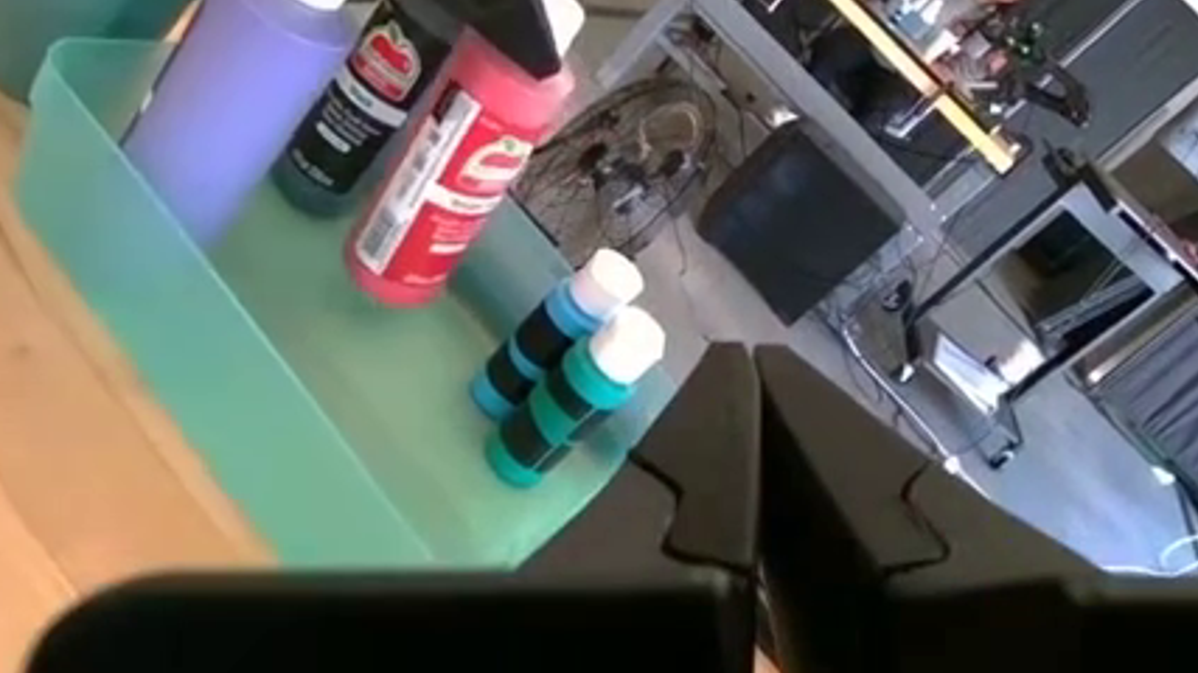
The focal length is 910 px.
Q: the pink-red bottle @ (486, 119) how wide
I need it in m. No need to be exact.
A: 0.05 metres
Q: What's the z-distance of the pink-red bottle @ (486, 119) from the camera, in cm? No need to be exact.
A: 36 centimetres
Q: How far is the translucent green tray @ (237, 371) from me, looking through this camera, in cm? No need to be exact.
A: 31 centimetres
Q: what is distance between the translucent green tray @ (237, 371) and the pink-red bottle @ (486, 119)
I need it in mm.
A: 130 millimetres
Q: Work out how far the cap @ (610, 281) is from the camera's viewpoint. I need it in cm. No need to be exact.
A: 41 centimetres
